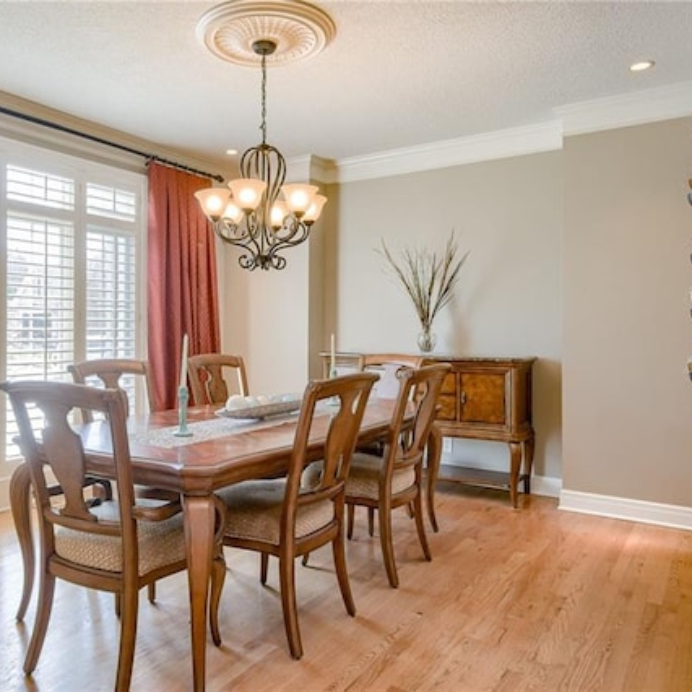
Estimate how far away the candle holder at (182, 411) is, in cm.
259.0
